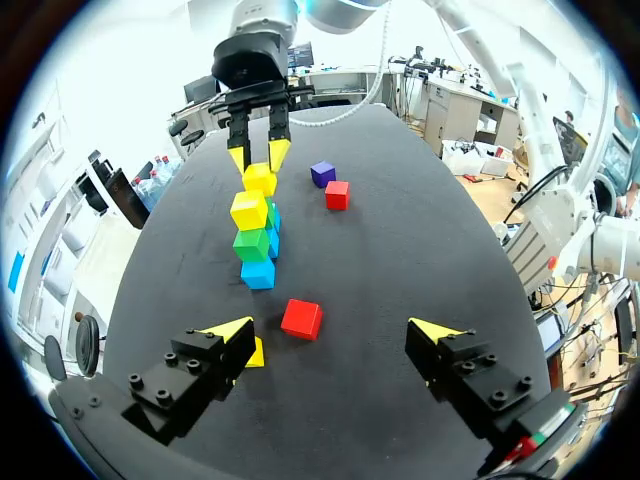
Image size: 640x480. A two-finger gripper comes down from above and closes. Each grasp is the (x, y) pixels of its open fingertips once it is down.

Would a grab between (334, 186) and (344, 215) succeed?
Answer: Yes

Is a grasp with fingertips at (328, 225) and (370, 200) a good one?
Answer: No

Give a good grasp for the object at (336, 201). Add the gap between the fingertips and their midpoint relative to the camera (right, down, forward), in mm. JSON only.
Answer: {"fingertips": [[321, 198], [355, 200]], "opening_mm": 52, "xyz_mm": [13, -68, 314]}

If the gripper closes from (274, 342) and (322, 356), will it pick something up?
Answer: No

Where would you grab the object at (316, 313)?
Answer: [[280, 317], [330, 328]]

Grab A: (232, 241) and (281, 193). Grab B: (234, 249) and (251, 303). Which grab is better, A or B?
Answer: A

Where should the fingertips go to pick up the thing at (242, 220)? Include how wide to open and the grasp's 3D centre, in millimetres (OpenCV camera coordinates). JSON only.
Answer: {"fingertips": [[230, 220], [283, 216]], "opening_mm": 68, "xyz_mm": [-84, -30, 229]}

